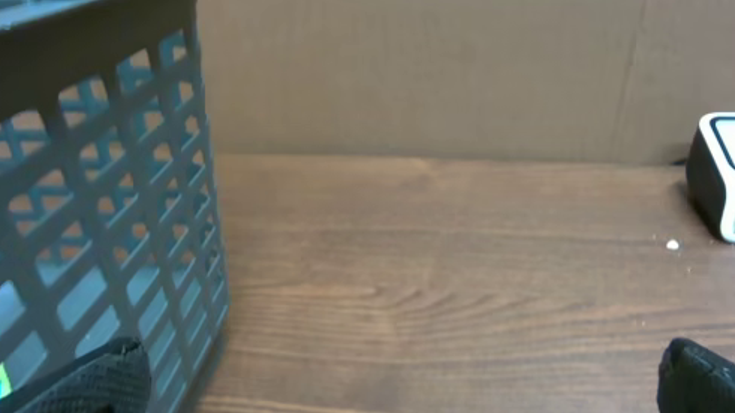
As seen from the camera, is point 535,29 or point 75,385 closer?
point 75,385

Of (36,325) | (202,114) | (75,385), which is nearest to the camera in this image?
(75,385)

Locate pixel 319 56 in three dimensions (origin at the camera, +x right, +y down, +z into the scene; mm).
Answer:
(-59, -188, 606)

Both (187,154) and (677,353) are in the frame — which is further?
(187,154)

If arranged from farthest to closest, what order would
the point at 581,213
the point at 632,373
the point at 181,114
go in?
the point at 581,213 → the point at 632,373 → the point at 181,114

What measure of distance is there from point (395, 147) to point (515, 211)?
0.198 m

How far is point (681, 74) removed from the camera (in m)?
0.527

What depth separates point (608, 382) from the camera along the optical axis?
333 millimetres

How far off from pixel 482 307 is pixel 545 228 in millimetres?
135

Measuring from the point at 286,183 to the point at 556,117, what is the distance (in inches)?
13.43

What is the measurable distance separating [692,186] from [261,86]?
0.530 meters

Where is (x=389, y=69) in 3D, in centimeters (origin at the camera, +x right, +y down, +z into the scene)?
(2.9, -16.9, 59.6)

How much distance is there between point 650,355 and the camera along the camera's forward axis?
0.347 metres

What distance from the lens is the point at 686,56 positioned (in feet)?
1.694

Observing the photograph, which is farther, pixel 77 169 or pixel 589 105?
pixel 589 105

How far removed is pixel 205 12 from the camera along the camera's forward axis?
0.609 m

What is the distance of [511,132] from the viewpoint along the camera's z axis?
605 millimetres

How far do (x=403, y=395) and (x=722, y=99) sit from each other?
501mm

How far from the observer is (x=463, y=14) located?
545mm

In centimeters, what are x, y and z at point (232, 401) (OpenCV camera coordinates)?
(-9.3, 13.5, 34.6)

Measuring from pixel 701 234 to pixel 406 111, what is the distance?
356 mm

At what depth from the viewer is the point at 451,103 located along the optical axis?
1.977 ft

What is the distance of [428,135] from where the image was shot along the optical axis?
24.82 inches
